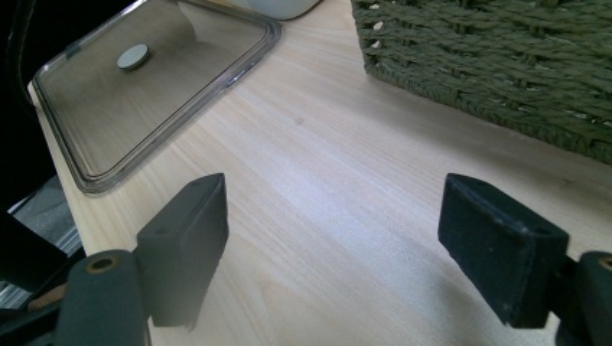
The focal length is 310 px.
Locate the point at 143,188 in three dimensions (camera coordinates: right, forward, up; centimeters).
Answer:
(-10.8, 20.9, -1.0)

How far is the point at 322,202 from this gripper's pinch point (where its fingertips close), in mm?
46

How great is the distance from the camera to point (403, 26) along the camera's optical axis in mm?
149

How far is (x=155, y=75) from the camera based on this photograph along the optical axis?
0.292 meters

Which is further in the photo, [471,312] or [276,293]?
[276,293]

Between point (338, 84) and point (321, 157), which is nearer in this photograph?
point (321, 157)

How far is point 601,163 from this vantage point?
123mm

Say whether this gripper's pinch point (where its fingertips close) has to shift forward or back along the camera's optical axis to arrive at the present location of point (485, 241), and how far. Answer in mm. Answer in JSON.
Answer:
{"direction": "back", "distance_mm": 36}

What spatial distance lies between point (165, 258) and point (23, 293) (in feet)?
1.797

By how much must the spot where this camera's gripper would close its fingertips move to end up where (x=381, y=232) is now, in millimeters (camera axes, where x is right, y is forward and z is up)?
(25, 26, -18)

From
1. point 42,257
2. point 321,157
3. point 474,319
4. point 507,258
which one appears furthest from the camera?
point 42,257

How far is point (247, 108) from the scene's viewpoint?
0.219 m

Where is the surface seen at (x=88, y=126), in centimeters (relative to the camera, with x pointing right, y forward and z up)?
(-19.5, 28.1, 4.3)

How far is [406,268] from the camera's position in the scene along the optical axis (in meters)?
0.127

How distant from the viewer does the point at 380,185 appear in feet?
0.499

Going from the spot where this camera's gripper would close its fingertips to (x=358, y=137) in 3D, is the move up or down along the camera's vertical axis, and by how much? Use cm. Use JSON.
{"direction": "up", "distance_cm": 2.8}

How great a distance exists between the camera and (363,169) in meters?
0.160

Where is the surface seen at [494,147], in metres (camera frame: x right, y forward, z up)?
(0.087, 0.143, 0.012)

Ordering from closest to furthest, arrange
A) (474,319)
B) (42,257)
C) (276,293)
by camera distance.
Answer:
(474,319) → (276,293) → (42,257)

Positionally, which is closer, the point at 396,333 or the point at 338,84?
the point at 396,333

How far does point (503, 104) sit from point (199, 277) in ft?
0.463

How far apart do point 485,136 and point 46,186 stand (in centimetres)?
184.7

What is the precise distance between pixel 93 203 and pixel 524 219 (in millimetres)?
247

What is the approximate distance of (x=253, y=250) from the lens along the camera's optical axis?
0.512 feet

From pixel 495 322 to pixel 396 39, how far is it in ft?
0.430

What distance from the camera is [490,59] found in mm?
128

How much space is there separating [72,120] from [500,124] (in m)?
0.350
